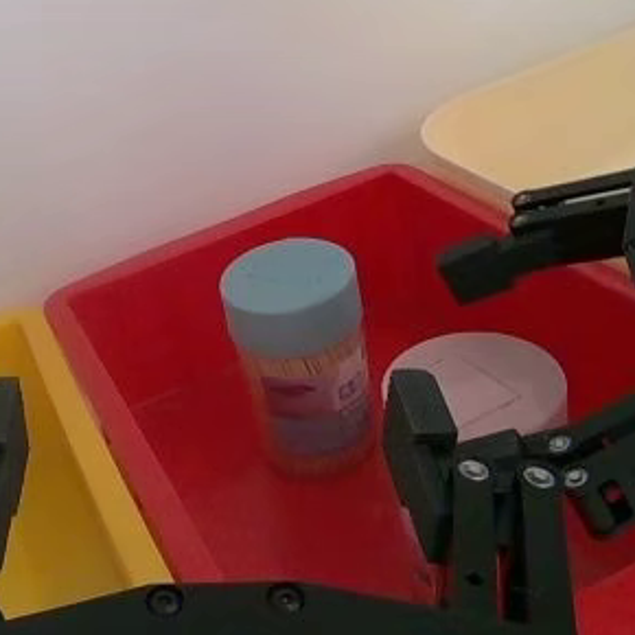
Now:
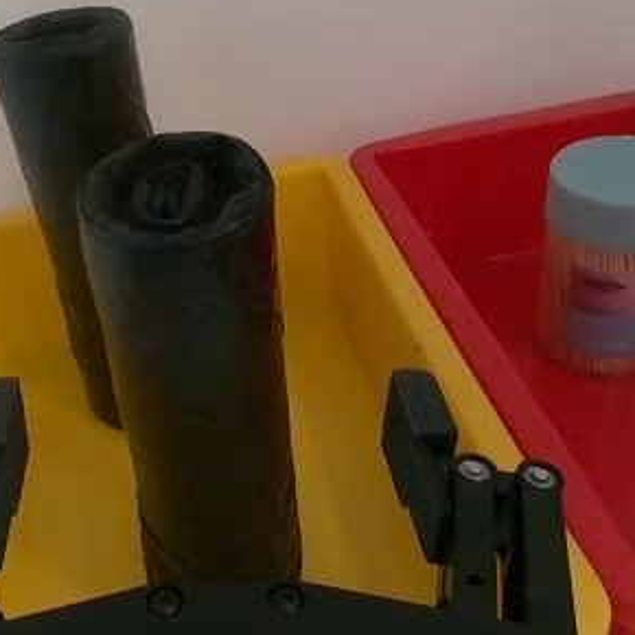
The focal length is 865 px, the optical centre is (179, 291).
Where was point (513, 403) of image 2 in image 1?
[184, 550]
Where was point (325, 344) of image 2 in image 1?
[58, 499]
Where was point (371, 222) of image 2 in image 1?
[60, 372]
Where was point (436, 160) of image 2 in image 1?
[134, 290]
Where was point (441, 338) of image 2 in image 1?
[117, 489]
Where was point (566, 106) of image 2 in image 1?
[249, 215]
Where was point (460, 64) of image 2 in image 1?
[141, 193]
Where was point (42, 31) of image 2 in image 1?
out of view
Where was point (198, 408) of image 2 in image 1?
out of view
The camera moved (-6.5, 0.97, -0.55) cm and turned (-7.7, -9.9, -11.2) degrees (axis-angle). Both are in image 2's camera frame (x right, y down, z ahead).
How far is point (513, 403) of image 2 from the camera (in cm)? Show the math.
Match in image 1: (184, 550)
Lens distortion: small
With the camera's turn undone = (184, 550) rotated by (7.7, 9.9, 11.2) degrees = (293, 441)
Shift in x = 293 - 513 = -220 px
Pixels from centre = 293 - 179 = 114 px
Depth = (focal length * move right - pixels from centre * move ahead) / shift = (865 * (-6.5) - 114 * (-0.55)) / (-220) = (-5622.5 - (-62.7)) / (-220) = -5559.8 / (-220) = 25.3 cm
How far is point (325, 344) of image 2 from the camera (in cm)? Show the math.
Match in image 1: (58, 499)
Lens distortion: small
With the camera's turn undone = (58, 499) rotated by (7.7, 9.9, 11.2) degrees = (183, 366)
Shift in x = 183 - 325 = -142 px
Pixels from centre = 183 - 179 = 4 px
Depth = (focal length * move right - pixels from centre * move ahead) / shift = (865 * (-6.5) - 4 * (-0.55)) / (-142) = (-5622.5 - (-2.2)) / (-142) = -5620.3 / (-142) = 39.6 cm
